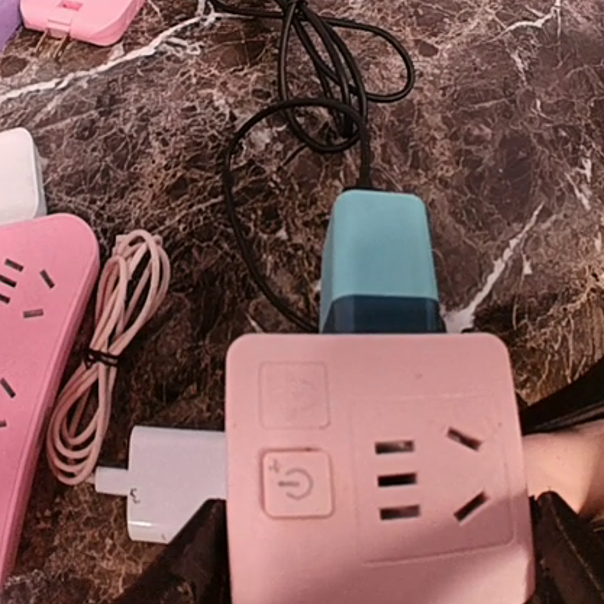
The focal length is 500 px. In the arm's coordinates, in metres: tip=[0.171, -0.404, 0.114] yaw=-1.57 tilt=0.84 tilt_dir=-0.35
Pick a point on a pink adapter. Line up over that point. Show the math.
Pink adapter: at (6, 288)
Going straight down, the gripper lands at: (387, 526)
Error right in the image ≈ -0.113 m
Error up in the image ≈ 0.061 m
Image right, in the arm's axes = (cos(yaw), sin(yaw)) = (cos(-1.57), sin(-1.57)) = (0.001, -1.000)
Image up, in the arm's axes = (-sin(yaw), cos(yaw)) = (1.000, 0.001)
Move = error right × image right + error up × image up = -0.113 × (0.001, -1.000) + 0.061 × (1.000, 0.001) = (0.061, 0.113) m
New position = tip + move = (0.171, -0.404) + (0.061, 0.113) = (0.232, -0.291) m
Distance to move = √(0.061² + 0.113²) = 0.128 m
Lined up already (within 0.02 m)? 0.128 ≥ 0.02, so no
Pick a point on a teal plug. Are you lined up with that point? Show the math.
Teal plug: at (380, 274)
Going straight down, the gripper lands at: (387, 526)
Error right in the image ≈ 0.003 m
Error up in the image ≈ 0.058 m
Image right, in the arm's axes = (cos(yaw), sin(yaw)) = (cos(-1.57), sin(-1.57)) = (0.001, -1.000)
Image up, in the arm's axes = (-sin(yaw), cos(yaw)) = (1.000, 0.001)
Move = error right × image right + error up × image up = 0.003 × (0.001, -1.000) + 0.058 × (1.000, 0.001) = (0.058, -0.003) m
New position = tip + move = (0.171, -0.404) + (0.058, -0.003) = (0.229, -0.407) m
Distance to move = √(0.058² + (-0.003)²) = 0.058 m
Lined up (within 0.02 m)? 0.058 ≥ 0.02, so no
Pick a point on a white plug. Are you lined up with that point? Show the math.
White plug: at (177, 467)
Going straight down, the gripper lands at: (387, 526)
Error right in the image ≈ -0.045 m
Error up in the image ≈ 0.007 m
Image right, in the arm's axes = (cos(yaw), sin(yaw)) = (cos(-1.57), sin(-1.57)) = (0.001, -1.000)
Image up, in the arm's axes = (-sin(yaw), cos(yaw)) = (1.000, 0.001)
Move = error right × image right + error up × image up = -0.045 × (0.001, -1.000) + 0.007 × (1.000, 0.001) = (0.007, 0.045) m
New position = tip + move = (0.171, -0.404) + (0.007, 0.045) = (0.178, -0.359) m
Distance to move = √(0.007² + 0.045²) = 0.046 m
Lined up (within 0.02 m)? 0.046 ≥ 0.02, so no
